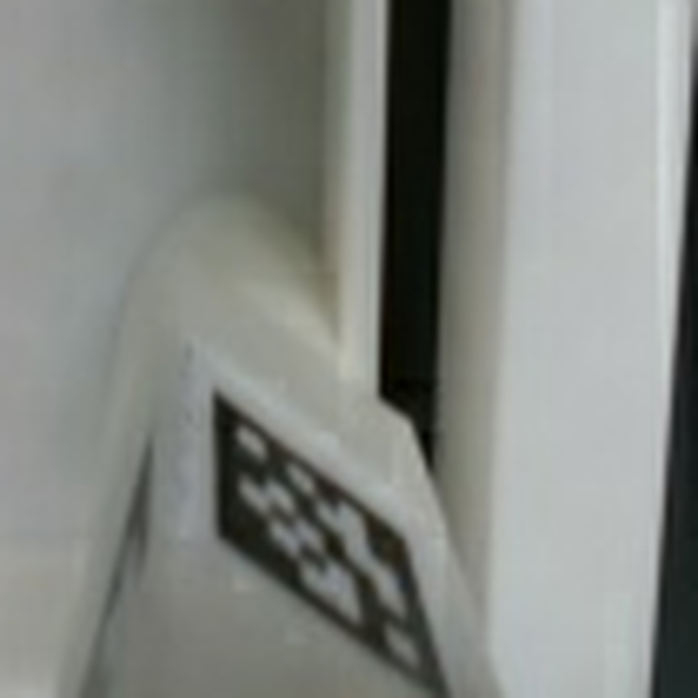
depth reading for the surface at (415, 555): 101 mm
depth reading for the surface at (521, 142): 122 mm
depth reading for the surface at (501, 182): 123 mm
depth reading for the surface at (122, 335): 145 mm
depth reading for the surface at (614, 442): 129 mm
